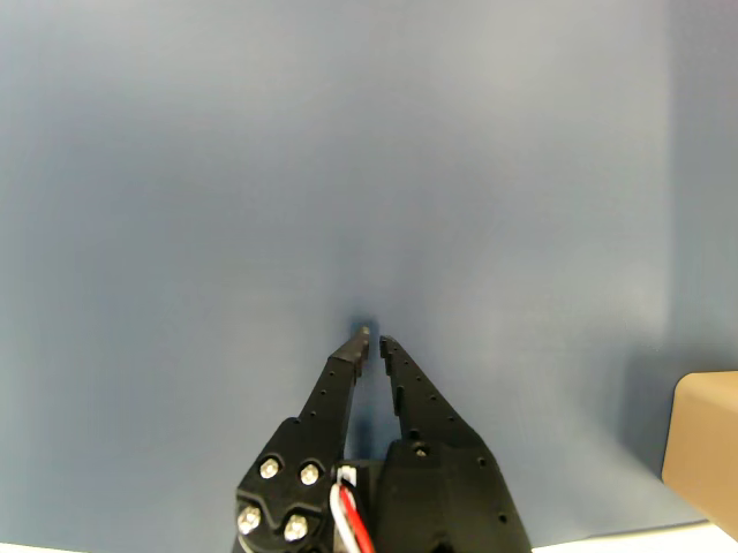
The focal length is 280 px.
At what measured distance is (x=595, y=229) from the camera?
15.9cm

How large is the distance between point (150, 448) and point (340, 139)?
20.2 cm

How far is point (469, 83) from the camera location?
0.156 m

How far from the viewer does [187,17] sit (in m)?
0.154

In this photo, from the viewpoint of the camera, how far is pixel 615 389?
0.527 ft

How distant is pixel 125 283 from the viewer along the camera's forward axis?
0.515 feet

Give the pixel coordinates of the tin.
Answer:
(703, 442)

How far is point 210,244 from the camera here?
15.7 centimetres

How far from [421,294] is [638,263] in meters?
0.124

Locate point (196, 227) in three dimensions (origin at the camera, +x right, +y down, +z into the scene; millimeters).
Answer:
(-91, -27, 157)

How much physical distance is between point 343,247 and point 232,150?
81 millimetres

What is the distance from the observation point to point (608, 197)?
158 mm

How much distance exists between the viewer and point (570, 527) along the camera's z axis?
0.529ft

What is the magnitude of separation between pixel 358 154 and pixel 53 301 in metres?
0.189

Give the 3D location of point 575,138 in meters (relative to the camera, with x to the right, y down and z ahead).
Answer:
(0.120, -0.077, 0.157)
